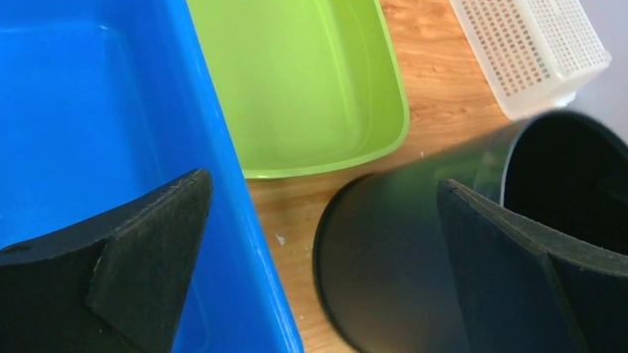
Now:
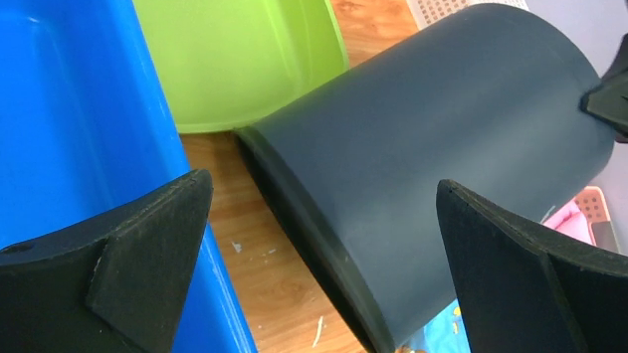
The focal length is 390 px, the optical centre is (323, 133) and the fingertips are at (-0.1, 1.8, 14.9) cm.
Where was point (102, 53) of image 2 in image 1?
[161, 56]
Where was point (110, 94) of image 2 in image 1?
[169, 96]
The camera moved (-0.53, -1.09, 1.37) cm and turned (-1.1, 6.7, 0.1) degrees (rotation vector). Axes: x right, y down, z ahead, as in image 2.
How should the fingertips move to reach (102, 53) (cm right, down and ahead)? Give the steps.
In image 1: (161, 56)
Lens distortion: small
Corrected for the turn = (161, 56) rotated by (1.1, -6.7, -0.1) degrees = (104, 44)
Parallax in y = 44 - 53 = -9 px, too small to triangulate
Depth by eye ≈ 27.9 cm
Right of the camera ≈ -16.1 cm
Down from the camera ≈ -5.9 cm
From the fingertips = (right, down, depth) - fingertips = (-16.1, -5.9, 27.9) - (-0.1, 1.8, 14.9) = (-16.0, -7.7, 13.0) cm
Between the fingers? no
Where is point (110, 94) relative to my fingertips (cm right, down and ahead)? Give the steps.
In image 1: (169, 96)
Lens distortion: small
Corrected for the turn = (169, 96) rotated by (1.1, -6.7, -0.1) degrees = (113, 86)
Parallax in y = 86 - 94 = -8 px, too small to triangulate
Depth by eye ≈ 28.3 cm
Right of the camera ≈ -15.6 cm
Down from the camera ≈ -2.9 cm
From the fingertips = (right, down, depth) - fingertips = (-15.6, -2.9, 28.3) - (-0.1, 1.8, 14.9) = (-15.5, -4.7, 13.4) cm
Between the fingers? no
